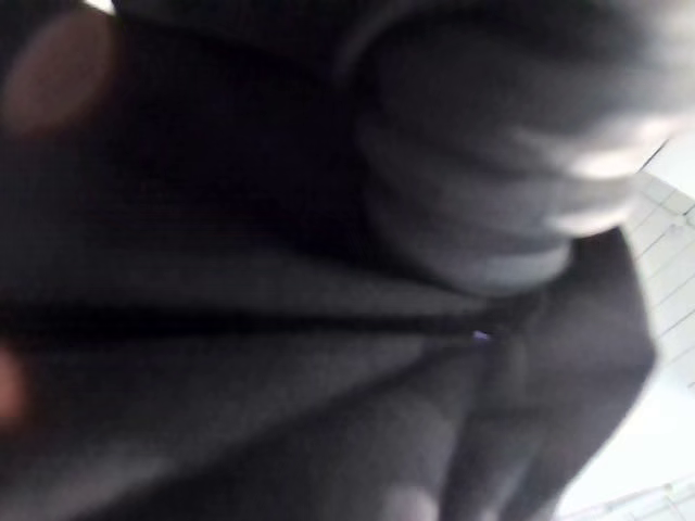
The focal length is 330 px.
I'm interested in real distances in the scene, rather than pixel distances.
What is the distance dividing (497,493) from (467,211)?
2.64 inches

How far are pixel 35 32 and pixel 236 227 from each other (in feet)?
0.260

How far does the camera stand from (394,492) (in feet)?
0.212

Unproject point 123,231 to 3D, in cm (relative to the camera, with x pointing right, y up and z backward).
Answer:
(-5.0, 0.8, -7.0)

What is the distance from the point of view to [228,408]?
0.063m

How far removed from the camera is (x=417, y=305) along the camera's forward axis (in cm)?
7.6

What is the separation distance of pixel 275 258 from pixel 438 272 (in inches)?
1.44

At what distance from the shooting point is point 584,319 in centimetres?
8.9

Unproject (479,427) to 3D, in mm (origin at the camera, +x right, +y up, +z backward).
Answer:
(30, -38, -80)

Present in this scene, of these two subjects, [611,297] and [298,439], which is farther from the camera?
[611,297]

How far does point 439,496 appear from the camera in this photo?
7.3 centimetres

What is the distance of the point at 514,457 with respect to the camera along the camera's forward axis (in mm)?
80

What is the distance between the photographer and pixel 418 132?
0.208 feet

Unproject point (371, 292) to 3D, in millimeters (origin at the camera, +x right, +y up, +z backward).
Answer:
(3, -5, -73)

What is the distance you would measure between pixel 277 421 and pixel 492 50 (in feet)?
0.269

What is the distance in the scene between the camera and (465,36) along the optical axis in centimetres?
6.4

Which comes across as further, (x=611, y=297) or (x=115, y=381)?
(x=611, y=297)

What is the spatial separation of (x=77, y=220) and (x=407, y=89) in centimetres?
7.3

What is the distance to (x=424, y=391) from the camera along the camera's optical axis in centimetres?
7.5
